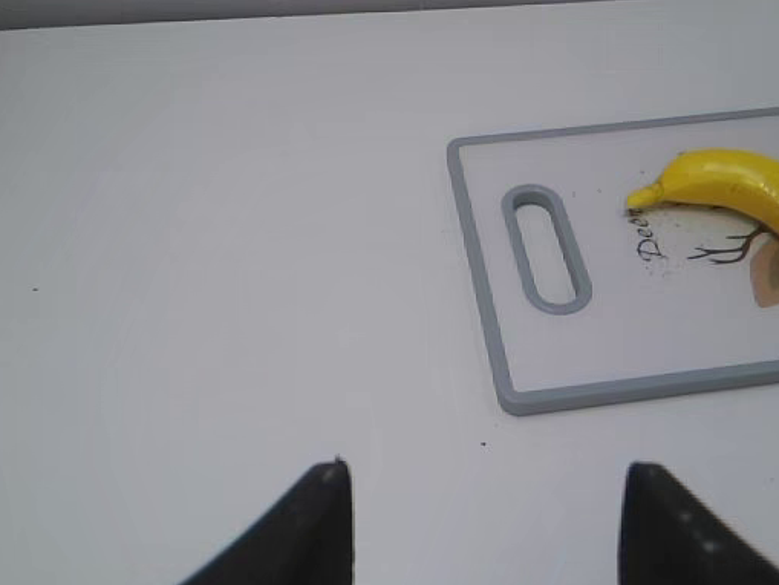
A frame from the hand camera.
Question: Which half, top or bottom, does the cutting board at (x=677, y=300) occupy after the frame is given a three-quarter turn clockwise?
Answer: top

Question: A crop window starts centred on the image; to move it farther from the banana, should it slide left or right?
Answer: left

